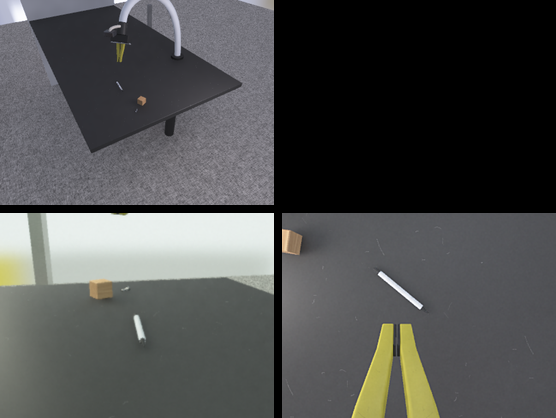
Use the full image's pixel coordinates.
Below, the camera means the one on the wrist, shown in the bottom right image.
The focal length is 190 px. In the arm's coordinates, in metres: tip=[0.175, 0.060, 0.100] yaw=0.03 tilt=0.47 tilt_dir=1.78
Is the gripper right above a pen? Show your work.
Pen: at (400, 289)
Going straight down, the gripper lands at: (404, 310)
Gap right in the image ≈ -0.008 m
Gap up in the image ≈ 0.033 m
Image right, in the arm's axes = (cos(yaw), sin(yaw)) = (cos(0.03), sin(0.03)) = (1.000, 0.030)
Image up, in the arm's axes = (-sin(yaw), cos(yaw)) = (-0.030, 1.000)
Move = gap right · image right + gap up · image up = -0.008 · (1.000, 0.030) + 0.033 · (-0.030, 1.000) = (-0.009, 0.033) m
Goal = tip + move = (0.175, 0.060) + (-0.009, 0.033) = (0.166, 0.093) m
Length of the move = √((-0.009)² + 0.033²) = 0.034 m
Lined up (within 0.02 m)? 0.034 ≥ 0.02, so no
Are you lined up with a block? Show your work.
Block: at (284, 241)
Going straight down, the gripper lands at: (404, 310)
Gap right in the image ≈ -0.187 m
Gap up in the image ≈ 0.107 m
Image right, in the arm's axes = (cos(yaw), sin(yaw)) = (cos(0.03), sin(0.03)) = (1.000, 0.030)
Image up, in the arm's axes = (-sin(yaw), cos(yaw)) = (-0.030, 1.000)
Move = gap right · image right + gap up · image up = -0.187 · (1.000, 0.030) + 0.107 · (-0.030, 1.000) = (-0.190, 0.101) m
Goal = tip + move = (0.175, 0.060) + (-0.190, 0.101) = (-0.015, 0.161) m
Length of the move = √((-0.190)² + 0.101²) = 0.215 m
Lined up (within 0.02 m)? 0.215 ≥ 0.02, so no
